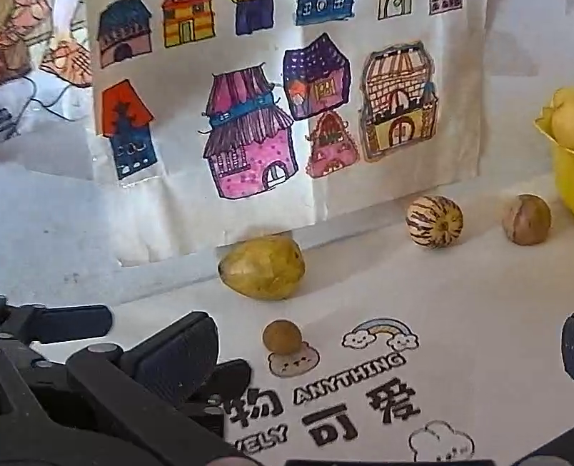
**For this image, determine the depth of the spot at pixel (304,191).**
47.8 centimetres

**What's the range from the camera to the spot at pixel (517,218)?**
46.1 centimetres

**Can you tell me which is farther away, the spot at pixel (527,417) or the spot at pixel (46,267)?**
The spot at pixel (46,267)

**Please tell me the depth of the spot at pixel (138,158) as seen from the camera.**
43.3 centimetres

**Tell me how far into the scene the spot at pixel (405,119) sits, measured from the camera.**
47.7 centimetres

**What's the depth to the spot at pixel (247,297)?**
47.1 centimetres

